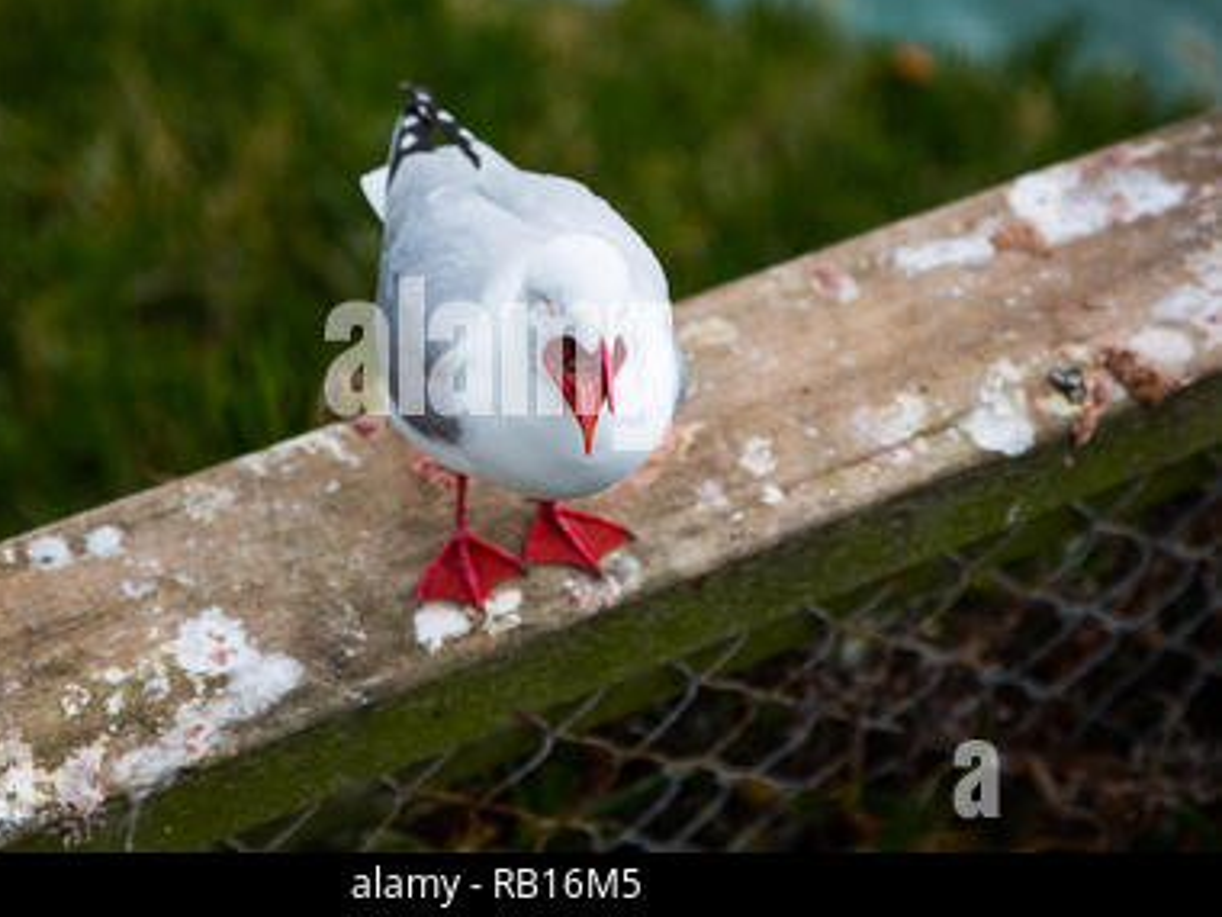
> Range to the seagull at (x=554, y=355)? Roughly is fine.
around 0.90 metres
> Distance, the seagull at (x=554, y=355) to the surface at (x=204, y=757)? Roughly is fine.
around 0.23 metres
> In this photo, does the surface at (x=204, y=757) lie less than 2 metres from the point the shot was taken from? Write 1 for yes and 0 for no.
1
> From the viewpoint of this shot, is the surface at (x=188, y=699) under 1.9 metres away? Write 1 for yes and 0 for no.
1
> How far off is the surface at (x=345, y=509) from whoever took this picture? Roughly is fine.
around 0.99 metres
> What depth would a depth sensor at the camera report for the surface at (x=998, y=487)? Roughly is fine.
around 0.99 metres
